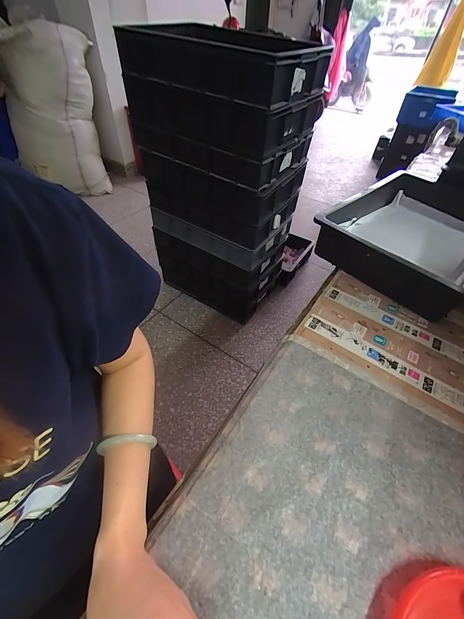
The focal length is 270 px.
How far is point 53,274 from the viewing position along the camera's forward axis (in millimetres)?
178

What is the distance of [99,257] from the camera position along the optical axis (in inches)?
8.73

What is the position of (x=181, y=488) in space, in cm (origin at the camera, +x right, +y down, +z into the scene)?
(-5.9, 20.6, 30.7)

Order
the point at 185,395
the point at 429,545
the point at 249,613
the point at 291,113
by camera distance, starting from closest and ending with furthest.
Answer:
1. the point at 249,613
2. the point at 429,545
3. the point at 291,113
4. the point at 185,395

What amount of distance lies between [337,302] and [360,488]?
0.311 m

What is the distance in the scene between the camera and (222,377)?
4.098ft

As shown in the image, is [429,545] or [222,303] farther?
[222,303]

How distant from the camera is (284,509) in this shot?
11.45 inches

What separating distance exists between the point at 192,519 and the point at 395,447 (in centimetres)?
26.2

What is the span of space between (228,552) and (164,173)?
1273 millimetres

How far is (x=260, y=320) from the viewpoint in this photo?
1510 mm

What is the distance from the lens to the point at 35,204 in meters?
0.160

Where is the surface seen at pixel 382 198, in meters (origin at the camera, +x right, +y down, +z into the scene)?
(0.447, -0.330, 0.791)

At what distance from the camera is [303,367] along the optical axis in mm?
409

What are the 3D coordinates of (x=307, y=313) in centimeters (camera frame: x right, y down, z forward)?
(13.9, 0.7, 49.6)

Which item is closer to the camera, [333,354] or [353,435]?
[353,435]

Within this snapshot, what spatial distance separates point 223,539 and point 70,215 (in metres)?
0.324

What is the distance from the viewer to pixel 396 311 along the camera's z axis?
20.29 inches

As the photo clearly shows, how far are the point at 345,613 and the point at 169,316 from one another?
1.382 meters

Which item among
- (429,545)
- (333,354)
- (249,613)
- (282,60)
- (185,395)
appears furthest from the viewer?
(185,395)

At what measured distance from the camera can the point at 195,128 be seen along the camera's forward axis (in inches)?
38.14

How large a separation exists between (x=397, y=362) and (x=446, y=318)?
17.6cm

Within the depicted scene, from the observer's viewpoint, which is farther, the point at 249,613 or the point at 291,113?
the point at 291,113
